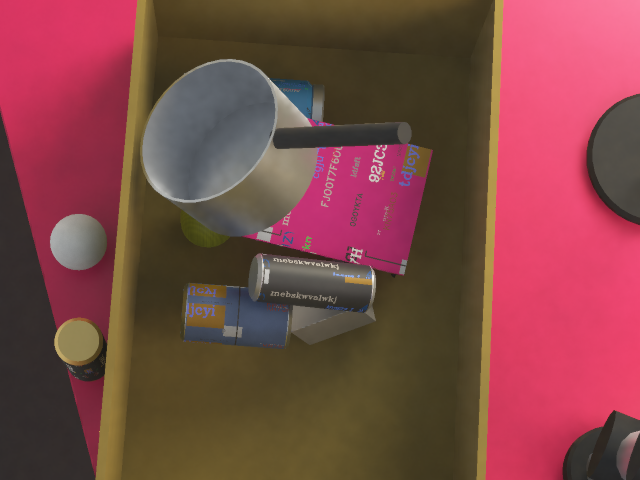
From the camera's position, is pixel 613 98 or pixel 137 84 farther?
pixel 613 98

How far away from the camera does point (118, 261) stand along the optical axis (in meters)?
1.821

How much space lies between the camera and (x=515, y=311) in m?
2.052

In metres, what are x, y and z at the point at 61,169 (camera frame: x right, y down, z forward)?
(-0.309, -0.084, 2.066)

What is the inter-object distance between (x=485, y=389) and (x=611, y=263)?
1.117 feet

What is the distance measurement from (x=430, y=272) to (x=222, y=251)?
0.248 m

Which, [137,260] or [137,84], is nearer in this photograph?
[137,84]

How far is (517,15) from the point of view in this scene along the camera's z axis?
213.3 centimetres

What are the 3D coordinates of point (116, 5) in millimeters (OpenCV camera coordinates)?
(-249, -286, 2114)

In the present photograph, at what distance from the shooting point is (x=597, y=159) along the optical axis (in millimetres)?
2078

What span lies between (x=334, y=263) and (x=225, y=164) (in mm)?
165

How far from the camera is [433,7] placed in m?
1.953

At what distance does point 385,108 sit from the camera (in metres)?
2.097

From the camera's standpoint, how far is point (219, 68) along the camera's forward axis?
6.170ft

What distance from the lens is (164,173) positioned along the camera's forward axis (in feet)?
6.229

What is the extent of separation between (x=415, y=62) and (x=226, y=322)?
428 mm

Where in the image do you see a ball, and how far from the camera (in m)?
[78, 242], 1.982 m

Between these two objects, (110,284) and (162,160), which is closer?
(162,160)
